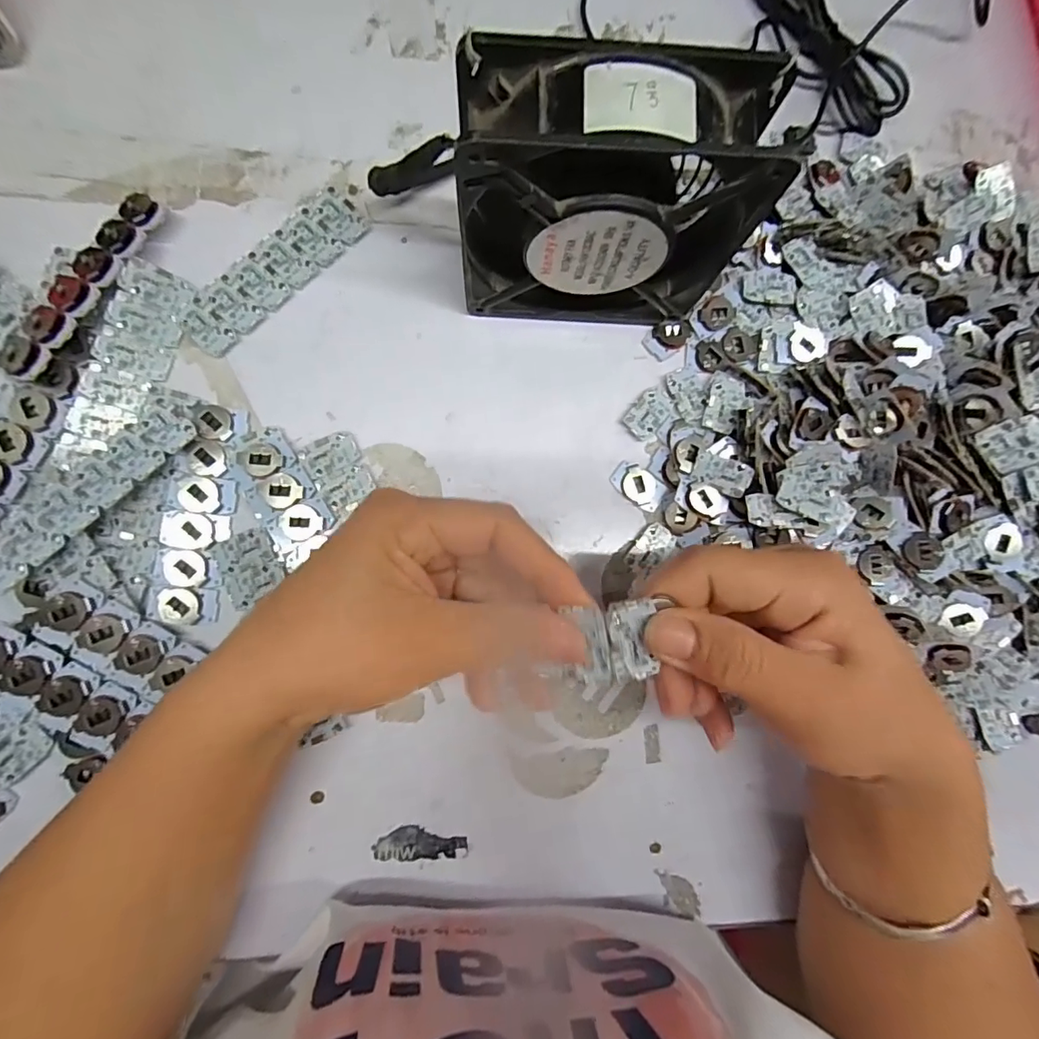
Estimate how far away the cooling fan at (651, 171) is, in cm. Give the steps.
Endpoints: (455, 158), (805, 158)
Actual span ≈ 15.6 cm
Apparent span = 805 − 455 = 350 px
Focal length ≈ 520 px
Depth = focal length × actual span ÷ apparent span = 520 × 15.6 ÷ 350 = 23.2 cm
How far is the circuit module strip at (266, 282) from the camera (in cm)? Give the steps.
Endpoints: (190, 340), (355, 196)
Actual span ≈ 11.5 cm
Apparent span = √((355 − 190)² + (340 − 196)²) = 219 px
Depth = focal length × actual span ÷ apparent span = 520 × 11.5 ÷ 219 = 27.3 cm
